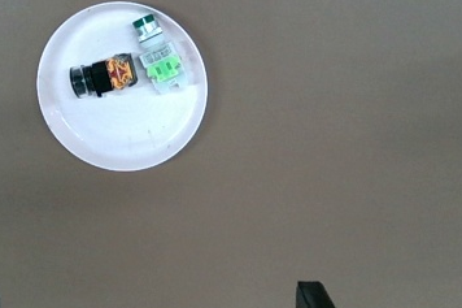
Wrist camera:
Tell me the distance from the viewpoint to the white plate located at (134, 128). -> The camera is 0.566 m from the white plate located at (134, 128).
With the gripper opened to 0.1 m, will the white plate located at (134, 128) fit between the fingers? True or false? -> False
